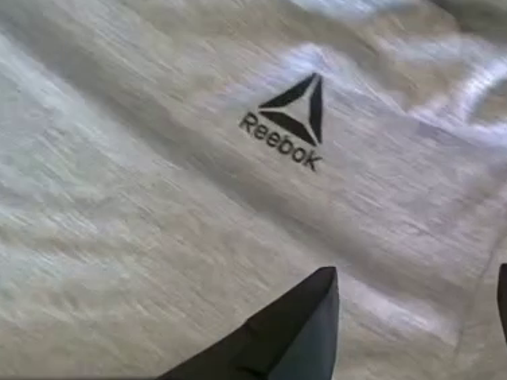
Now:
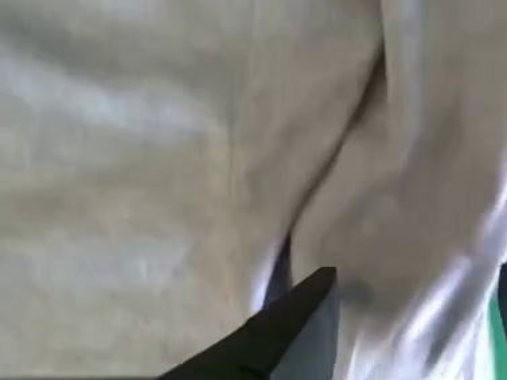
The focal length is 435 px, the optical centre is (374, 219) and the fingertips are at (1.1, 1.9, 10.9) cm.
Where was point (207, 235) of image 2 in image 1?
out of view
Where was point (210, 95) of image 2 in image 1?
[454, 316]
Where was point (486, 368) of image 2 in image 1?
out of view
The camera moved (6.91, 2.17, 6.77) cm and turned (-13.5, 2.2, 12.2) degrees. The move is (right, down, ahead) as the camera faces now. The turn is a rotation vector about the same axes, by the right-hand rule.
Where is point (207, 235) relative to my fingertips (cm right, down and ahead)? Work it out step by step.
Same point in image 1: out of view, so can't triangulate
Depth ≈ 12.1 cm
Right of the camera = (x − centre x) × depth ÷ focal length = (207 − 374) × 12.1 ÷ 435 = -4.6 cm
Down from the camera = (y − centre y) × depth ÷ focal length = (235 − 219) × 12.1 ÷ 435 = 0.4 cm
From the fingertips = (right, down, depth) − fingertips = (-4.6, 0.4, 12.1) − (1.1, 1.9, 10.9) = (-5.7, -1.5, 1.2) cm
Would the fingertips close on that exact spot? no
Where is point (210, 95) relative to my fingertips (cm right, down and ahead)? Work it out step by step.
Same point in image 1: (454, 316)
Lens distortion: small
With the camera's turn undone = (454, 316) rotated by (13.5, -2.2, -12.2) degrees = (443, 196)
Shift in x = 443 − 210 = 233 px
Pixels from centre = 443 − 374 = 69 px
Depth = (focal length × move right − pixels from centre × move ahead) ÷ shift = (435 × 6.91 − 69 × 6.77) ÷ 233 = (3005.85 − 467.13) ÷ 233 = 2538.72 ÷ 233 = 10.9 cm
Right of the camera = (x − centre x) × depth ÷ focal length = (210 − 374) × 10.9 ÷ 435 = -4.1 cm
Down from the camera = (y − centre y) × depth ÷ focal length = (95 − 219) × 10.9 ÷ 435 = -3.1 cm
From the fingertips = (right, down, depth) − fingertips = (-4.1, -3.1, 10.9) − (1.1, 1.9, 10.9) = (-5.2, -5.0, 0.0) cm
Would the fingertips close on that exact spot? no
